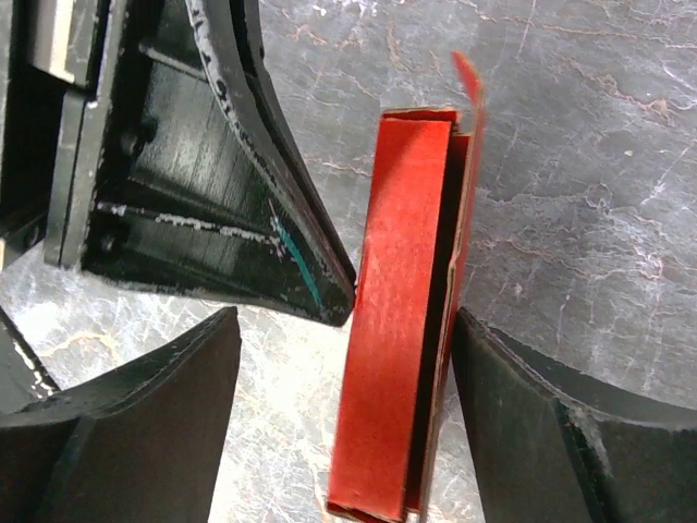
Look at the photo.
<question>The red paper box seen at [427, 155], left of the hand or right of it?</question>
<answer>Right.</answer>
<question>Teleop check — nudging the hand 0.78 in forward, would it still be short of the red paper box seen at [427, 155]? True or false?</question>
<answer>True.</answer>
